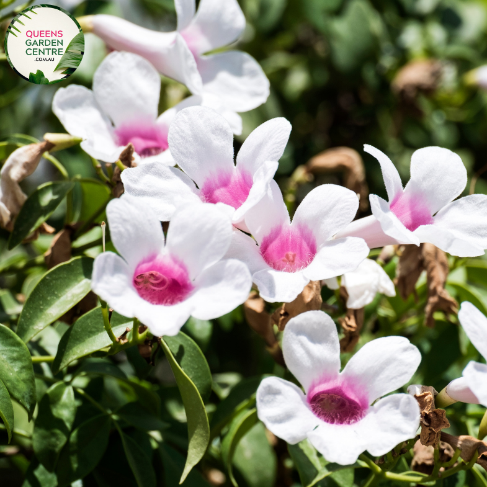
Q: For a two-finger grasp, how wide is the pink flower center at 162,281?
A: around 1.7cm
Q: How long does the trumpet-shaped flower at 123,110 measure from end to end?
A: around 6.4cm
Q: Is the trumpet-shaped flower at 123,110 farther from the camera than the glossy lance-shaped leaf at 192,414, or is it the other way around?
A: the trumpet-shaped flower
